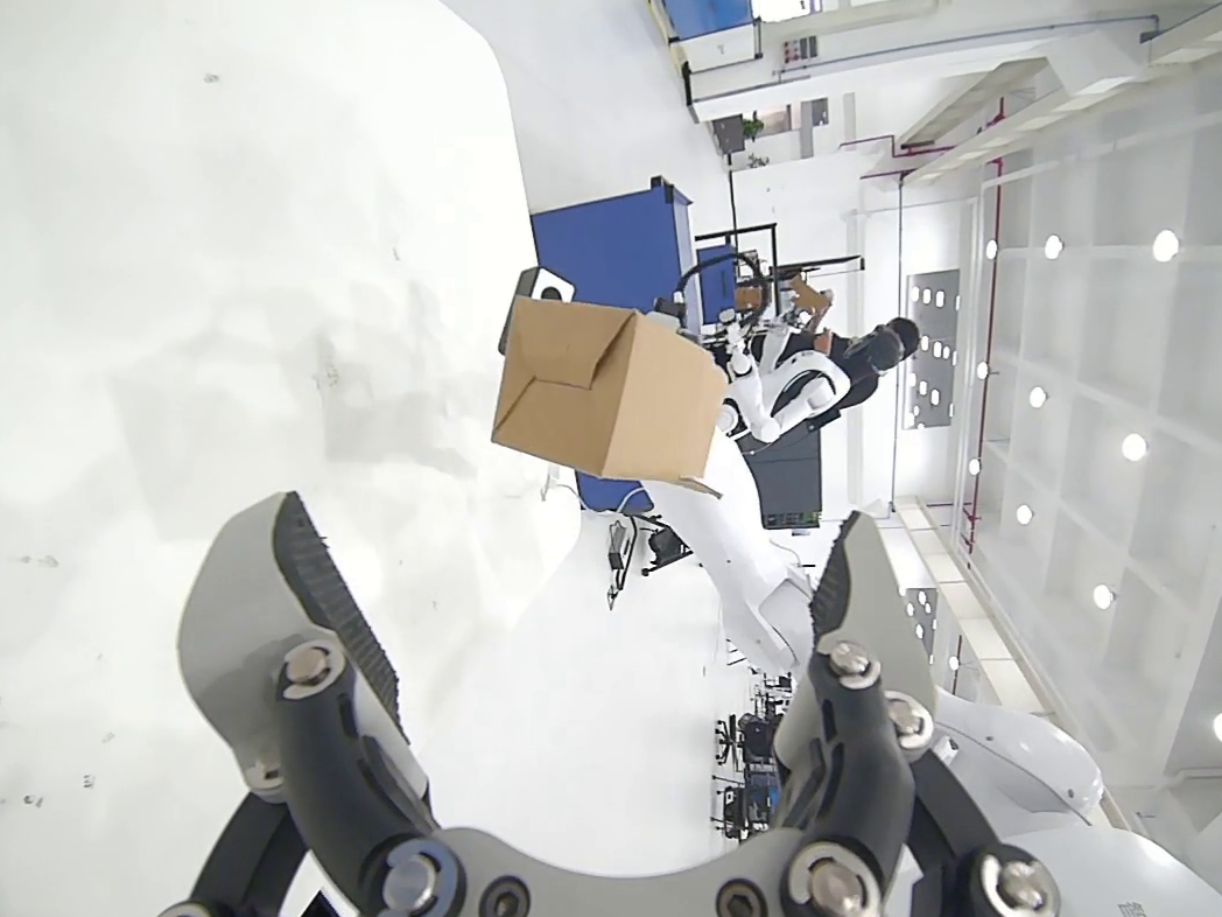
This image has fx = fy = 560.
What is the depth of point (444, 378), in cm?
49.0
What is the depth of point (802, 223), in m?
7.13
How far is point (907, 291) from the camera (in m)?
7.11
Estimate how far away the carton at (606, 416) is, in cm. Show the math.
Actual span ≈ 8.1 cm
Endpoints: (597, 476), (625, 308)
Apparent span = √((625 - 597)² + (476 - 308)²) = 170 px
Depth = focal length × actual span / apparent span = 560 × 8.1 / 170 = 26.7 cm
